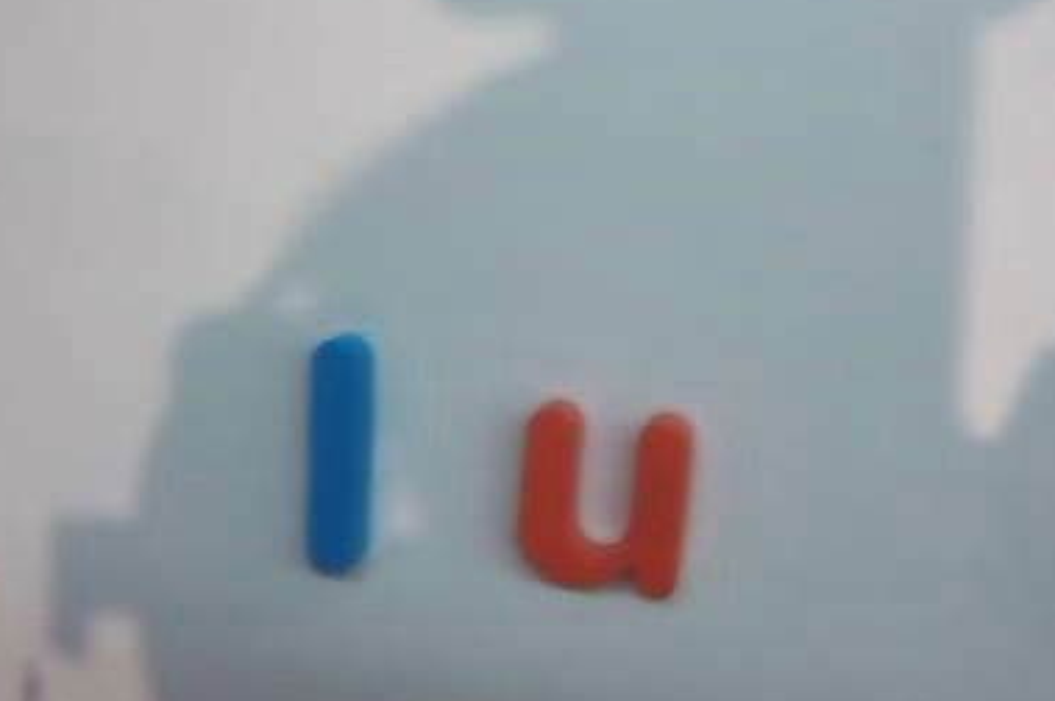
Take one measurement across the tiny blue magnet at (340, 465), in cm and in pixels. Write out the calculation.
True size: about 3.2 cm
Edge pixels: (338, 574), (344, 335)
Apparent size = sqrt((344 - 338)^2 + (574 - 335)^2) = 239 px
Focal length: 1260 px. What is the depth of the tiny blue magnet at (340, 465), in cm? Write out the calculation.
Distance = focal length * true size / apparent size = 1260 * 3.2 / 239 = 16.9 cm
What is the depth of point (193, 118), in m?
0.174
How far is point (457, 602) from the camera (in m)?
0.172
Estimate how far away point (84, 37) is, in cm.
17.6
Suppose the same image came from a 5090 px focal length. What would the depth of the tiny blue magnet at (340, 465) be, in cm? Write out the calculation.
Distance = focal length * true size / apparent size = 5090 * 3.2 / 239 = 68.2 cm
